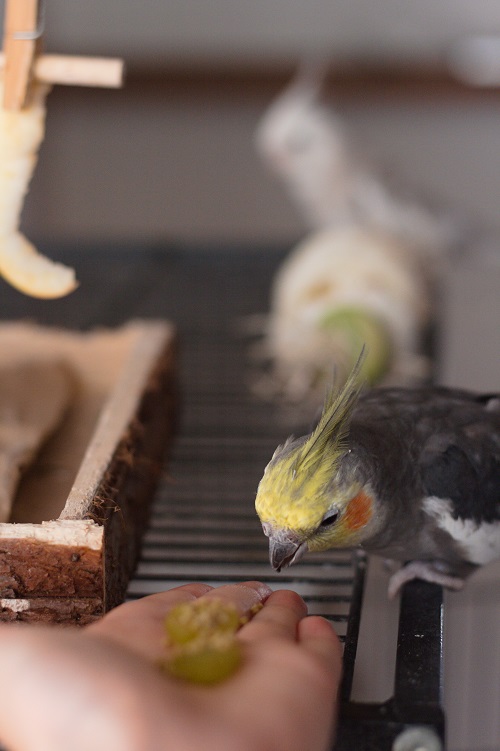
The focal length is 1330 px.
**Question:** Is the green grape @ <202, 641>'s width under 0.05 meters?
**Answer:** yes

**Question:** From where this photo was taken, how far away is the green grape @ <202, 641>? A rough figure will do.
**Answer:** approximately 0.39 meters

